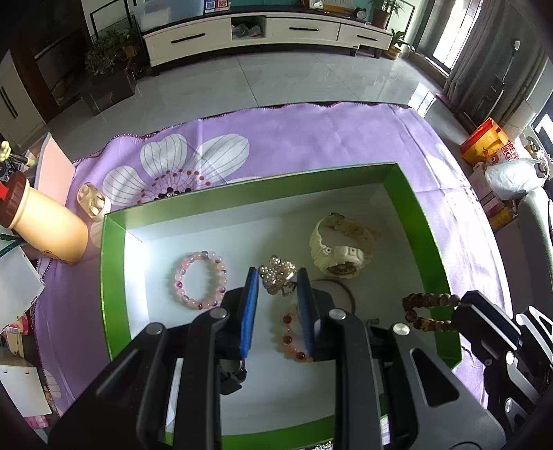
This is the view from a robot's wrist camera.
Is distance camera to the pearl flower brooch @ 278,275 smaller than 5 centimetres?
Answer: no
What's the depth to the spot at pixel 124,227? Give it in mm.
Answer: about 164 millimetres
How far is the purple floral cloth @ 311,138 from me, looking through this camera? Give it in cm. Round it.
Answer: about 28 centimetres
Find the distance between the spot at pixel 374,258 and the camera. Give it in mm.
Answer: about 211 millimetres
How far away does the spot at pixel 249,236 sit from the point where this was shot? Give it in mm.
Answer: about 215 millimetres
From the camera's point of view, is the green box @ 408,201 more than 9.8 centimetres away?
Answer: yes
